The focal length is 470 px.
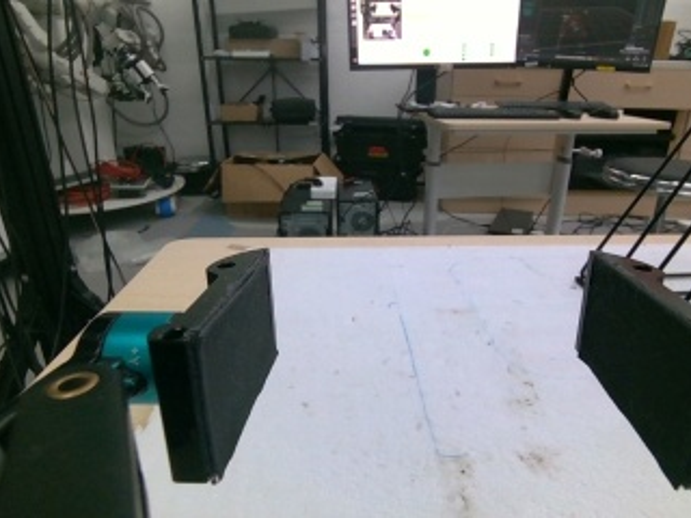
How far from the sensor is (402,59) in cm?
163.1

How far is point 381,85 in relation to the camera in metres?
3.06

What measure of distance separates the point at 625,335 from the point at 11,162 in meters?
1.20

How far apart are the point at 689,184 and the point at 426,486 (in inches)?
46.78

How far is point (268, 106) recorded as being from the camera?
313.1 centimetres

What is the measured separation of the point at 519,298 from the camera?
0.34 metres

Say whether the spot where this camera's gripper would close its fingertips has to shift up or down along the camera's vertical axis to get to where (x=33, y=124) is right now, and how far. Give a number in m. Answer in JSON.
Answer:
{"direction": "up", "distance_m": 0.290}

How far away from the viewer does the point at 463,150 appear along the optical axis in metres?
2.37

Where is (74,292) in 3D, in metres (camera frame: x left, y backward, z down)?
(0.628, -1.139, 0.078)

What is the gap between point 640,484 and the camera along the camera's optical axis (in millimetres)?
189

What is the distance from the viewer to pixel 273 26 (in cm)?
293.8

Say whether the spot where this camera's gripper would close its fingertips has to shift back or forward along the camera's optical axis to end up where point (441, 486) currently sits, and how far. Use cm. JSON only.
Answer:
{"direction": "forward", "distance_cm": 8.2}

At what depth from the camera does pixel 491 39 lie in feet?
5.36

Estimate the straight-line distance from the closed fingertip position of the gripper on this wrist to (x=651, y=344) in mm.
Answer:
50

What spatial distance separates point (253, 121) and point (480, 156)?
1427mm

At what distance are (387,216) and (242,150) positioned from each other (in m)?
1.21

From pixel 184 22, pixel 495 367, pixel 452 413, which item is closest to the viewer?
pixel 452 413

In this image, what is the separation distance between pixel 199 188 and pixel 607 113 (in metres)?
2.38

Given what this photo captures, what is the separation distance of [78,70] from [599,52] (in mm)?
2330

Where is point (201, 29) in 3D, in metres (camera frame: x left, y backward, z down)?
(0.877, -2.946, -1.417)

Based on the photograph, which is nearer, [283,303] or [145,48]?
[283,303]

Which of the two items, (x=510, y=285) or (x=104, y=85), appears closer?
(x=510, y=285)

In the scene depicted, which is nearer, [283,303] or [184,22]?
[283,303]

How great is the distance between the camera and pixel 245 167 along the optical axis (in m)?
2.51

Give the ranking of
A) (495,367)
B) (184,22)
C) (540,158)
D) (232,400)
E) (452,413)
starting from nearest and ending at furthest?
1. (232,400)
2. (452,413)
3. (495,367)
4. (540,158)
5. (184,22)

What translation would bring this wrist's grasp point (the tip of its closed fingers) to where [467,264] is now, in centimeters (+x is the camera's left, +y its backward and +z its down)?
(-9.0, -29.5, -0.3)

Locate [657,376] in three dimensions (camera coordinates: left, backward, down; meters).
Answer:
(-0.054, -0.077, 0.021)
